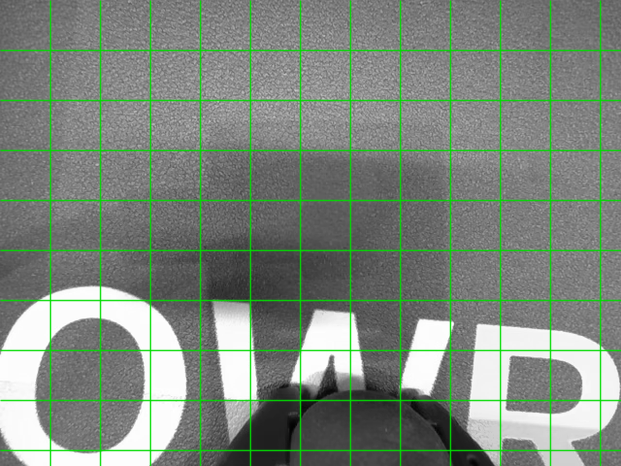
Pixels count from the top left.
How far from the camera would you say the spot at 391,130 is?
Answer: 11.4cm.
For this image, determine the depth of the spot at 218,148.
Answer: 11.3cm.
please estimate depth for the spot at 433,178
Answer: 11.4cm.
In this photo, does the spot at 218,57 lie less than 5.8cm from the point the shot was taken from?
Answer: Nope.
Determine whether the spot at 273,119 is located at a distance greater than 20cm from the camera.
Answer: Nope.
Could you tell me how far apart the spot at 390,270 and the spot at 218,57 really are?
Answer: 9.2cm.
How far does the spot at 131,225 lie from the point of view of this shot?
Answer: 11.1cm.
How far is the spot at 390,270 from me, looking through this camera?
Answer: 11.2cm.
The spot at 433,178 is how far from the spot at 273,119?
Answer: 5.7cm.
